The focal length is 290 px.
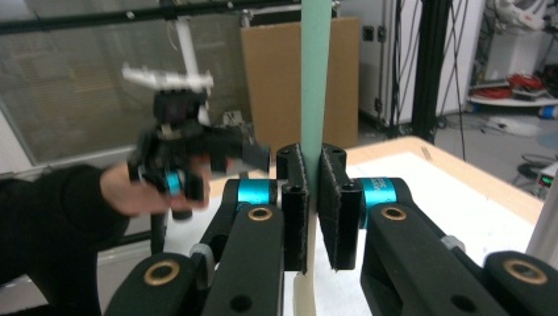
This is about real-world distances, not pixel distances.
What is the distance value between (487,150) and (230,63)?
2052 mm

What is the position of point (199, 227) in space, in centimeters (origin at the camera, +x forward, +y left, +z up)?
(47.4, 13.1, -11.4)

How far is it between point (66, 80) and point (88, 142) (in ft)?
1.782

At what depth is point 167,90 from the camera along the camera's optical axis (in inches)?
11.26

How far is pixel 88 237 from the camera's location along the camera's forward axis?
0.368 m

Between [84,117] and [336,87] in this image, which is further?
[84,117]

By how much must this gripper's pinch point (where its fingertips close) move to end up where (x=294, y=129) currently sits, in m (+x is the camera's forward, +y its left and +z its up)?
(1.982, -0.108, 0.220)

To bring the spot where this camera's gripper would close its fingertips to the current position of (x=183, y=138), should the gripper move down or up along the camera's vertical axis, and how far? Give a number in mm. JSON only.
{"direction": "up", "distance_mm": 29}

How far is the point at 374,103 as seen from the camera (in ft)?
7.363

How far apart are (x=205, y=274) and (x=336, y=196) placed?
1.59 inches

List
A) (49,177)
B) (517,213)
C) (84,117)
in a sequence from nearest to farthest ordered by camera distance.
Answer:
(49,177)
(517,213)
(84,117)

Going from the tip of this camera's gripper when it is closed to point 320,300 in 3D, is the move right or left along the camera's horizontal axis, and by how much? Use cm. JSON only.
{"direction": "right", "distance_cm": 3.9}

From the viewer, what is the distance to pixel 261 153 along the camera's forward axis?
0.289 meters

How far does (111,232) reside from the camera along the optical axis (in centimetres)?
38.1

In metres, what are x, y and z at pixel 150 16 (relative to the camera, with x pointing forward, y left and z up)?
(1.021, 0.459, 0.512)

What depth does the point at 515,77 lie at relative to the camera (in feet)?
8.102

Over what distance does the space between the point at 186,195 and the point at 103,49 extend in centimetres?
257.4

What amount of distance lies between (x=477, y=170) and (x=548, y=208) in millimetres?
465

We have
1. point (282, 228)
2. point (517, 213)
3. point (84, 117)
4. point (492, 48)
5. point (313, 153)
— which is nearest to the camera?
point (282, 228)

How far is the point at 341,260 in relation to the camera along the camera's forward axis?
8.4 centimetres

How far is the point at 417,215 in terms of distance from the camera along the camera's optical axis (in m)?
0.070

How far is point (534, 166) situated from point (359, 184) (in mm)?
2060

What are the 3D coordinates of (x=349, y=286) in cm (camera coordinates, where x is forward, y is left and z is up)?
(33.9, -8.5, -15.2)

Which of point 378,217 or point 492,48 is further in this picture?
point 492,48

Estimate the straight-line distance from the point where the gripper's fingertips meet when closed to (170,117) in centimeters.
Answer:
21.8

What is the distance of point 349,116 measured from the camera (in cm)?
209.1

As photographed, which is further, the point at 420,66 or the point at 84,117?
the point at 84,117
